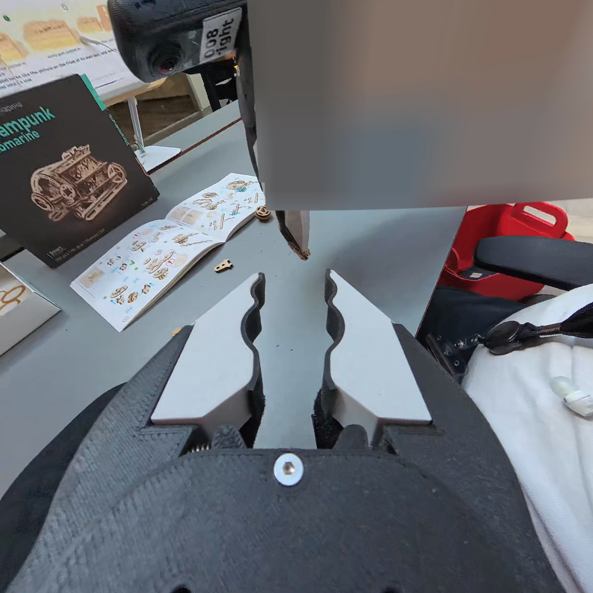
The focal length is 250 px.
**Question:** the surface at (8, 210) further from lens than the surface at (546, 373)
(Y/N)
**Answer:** Y

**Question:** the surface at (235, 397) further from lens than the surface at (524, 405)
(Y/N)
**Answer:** N

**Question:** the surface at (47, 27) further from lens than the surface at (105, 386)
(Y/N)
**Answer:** Y

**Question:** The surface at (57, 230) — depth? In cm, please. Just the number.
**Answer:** 34.1

